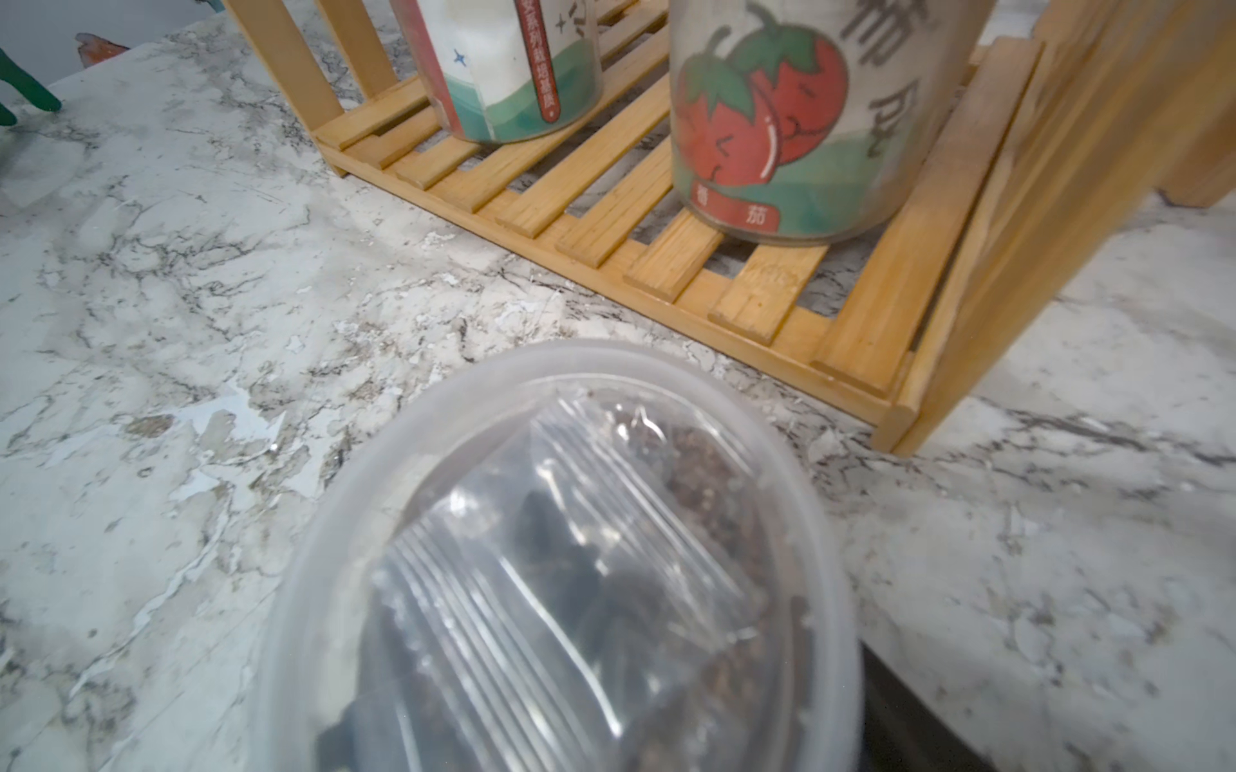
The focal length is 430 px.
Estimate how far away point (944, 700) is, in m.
0.092
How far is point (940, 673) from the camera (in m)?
0.095
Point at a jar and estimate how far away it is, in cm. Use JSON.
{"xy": [508, 60], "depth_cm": 16.7}
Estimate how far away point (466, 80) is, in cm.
17.3
